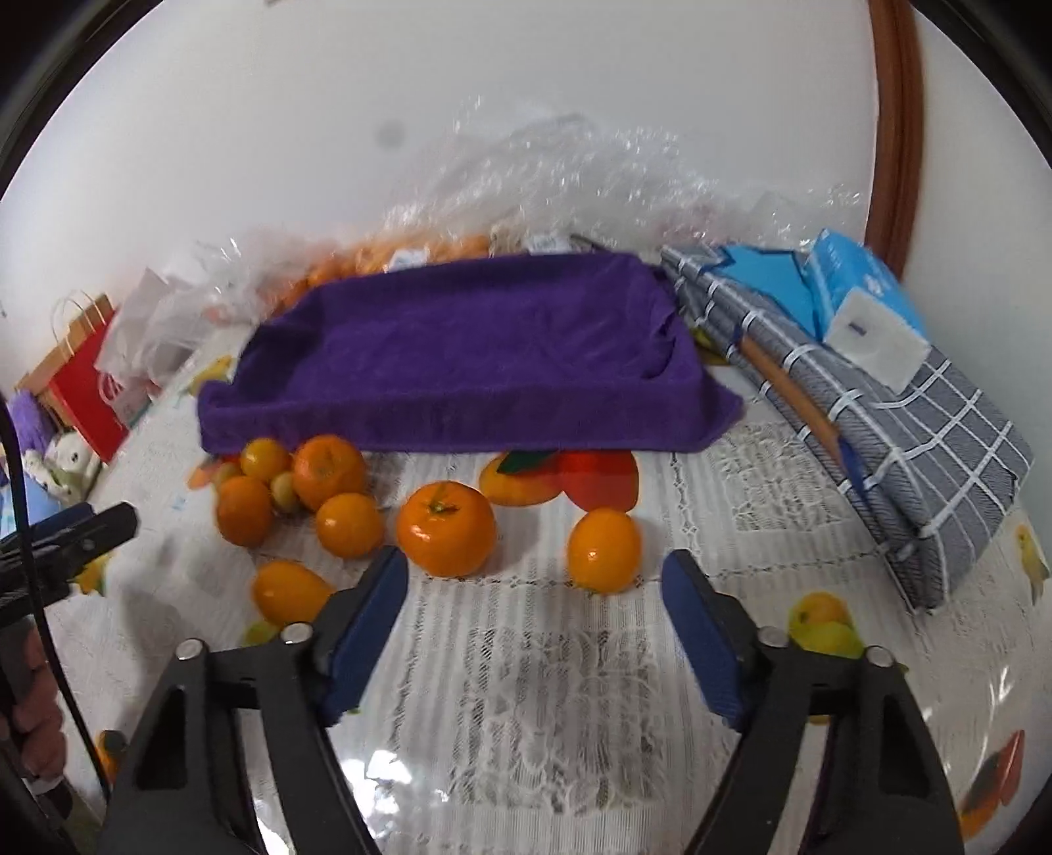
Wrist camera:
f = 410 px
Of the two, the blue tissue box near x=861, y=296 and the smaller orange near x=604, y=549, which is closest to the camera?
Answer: the smaller orange
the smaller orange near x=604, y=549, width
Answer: 3.1 cm
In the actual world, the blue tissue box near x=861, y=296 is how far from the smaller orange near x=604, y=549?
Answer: 24.7 cm
